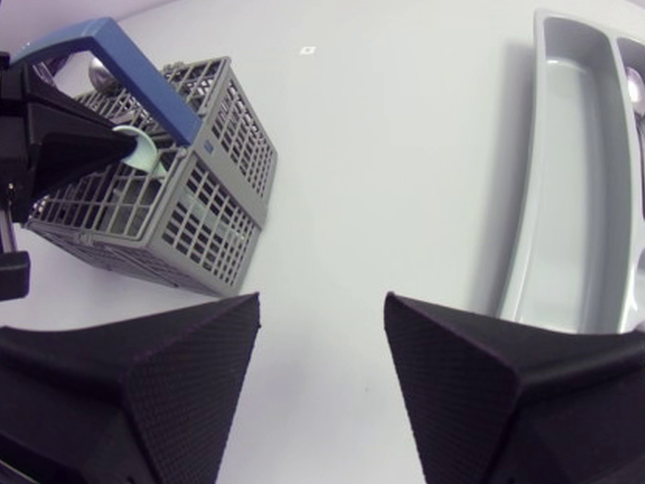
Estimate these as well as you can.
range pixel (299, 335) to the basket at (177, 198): 129 mm
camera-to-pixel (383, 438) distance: 207 mm
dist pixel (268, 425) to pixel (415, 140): 260 mm
